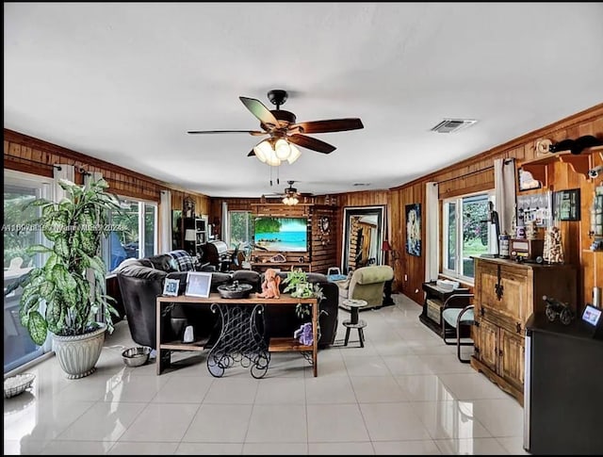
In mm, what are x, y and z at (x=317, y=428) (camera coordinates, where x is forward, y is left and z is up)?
(2416, -120, -1450)

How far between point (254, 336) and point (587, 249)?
3173 millimetres

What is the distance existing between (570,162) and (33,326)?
4842mm

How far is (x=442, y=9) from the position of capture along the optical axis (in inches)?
57.2

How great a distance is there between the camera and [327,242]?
959cm

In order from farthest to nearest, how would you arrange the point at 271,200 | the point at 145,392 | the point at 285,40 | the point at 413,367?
the point at 271,200 → the point at 413,367 → the point at 145,392 → the point at 285,40

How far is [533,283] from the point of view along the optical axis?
8.93ft

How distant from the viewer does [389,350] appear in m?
3.99

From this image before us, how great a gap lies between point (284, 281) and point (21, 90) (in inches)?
109

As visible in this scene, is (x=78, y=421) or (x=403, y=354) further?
(x=403, y=354)

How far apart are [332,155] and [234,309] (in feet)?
7.32

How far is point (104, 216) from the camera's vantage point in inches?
141

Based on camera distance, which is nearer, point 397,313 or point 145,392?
point 145,392

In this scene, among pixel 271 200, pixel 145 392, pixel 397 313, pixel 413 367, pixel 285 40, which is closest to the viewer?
pixel 285 40

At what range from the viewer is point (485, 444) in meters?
2.28

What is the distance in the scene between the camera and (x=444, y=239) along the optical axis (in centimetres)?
564

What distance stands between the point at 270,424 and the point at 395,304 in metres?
4.35

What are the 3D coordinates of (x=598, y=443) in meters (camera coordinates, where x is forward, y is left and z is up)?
(1.83, -1.63, -1.18)

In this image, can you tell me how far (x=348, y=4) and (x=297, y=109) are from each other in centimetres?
125

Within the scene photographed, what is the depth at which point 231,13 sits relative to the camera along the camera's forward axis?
1466 millimetres

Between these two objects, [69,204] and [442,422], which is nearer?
[442,422]

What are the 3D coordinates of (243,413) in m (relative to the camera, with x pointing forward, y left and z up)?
(2.64, 0.46, -1.47)

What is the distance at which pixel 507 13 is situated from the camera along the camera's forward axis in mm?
1464
